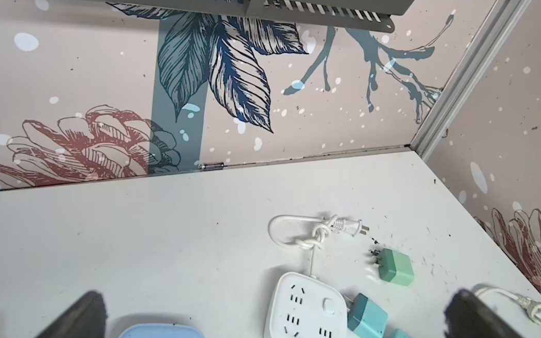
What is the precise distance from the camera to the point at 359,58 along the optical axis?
638mm

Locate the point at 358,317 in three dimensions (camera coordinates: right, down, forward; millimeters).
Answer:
(115, 176, 493)

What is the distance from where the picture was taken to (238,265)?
1.721 feet

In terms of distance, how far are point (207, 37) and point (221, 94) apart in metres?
0.10

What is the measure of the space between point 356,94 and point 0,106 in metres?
0.59

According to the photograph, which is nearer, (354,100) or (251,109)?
(251,109)

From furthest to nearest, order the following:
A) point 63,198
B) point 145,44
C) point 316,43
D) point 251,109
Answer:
point 251,109, point 316,43, point 63,198, point 145,44

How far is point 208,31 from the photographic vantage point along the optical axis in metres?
0.49

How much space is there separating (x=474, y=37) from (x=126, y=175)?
2.408 ft

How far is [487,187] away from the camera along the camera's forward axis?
764 millimetres

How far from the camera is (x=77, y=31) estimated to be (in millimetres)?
420

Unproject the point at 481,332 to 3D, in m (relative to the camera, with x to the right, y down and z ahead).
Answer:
(0.048, 0.034, 0.085)

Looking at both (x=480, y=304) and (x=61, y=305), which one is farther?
(x=61, y=305)

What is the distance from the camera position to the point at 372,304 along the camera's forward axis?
1.675 ft

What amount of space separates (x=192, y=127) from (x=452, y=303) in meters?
0.54

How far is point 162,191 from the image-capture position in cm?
57.0

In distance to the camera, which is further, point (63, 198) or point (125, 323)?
point (63, 198)

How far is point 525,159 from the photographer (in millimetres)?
681

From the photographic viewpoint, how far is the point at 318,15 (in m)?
0.35

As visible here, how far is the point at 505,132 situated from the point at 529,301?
294mm

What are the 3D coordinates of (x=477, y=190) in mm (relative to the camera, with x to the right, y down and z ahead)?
(460, 40, 788)

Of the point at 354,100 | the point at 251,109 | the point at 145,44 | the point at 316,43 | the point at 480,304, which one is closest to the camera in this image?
the point at 480,304

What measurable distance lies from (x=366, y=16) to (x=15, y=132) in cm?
48.4
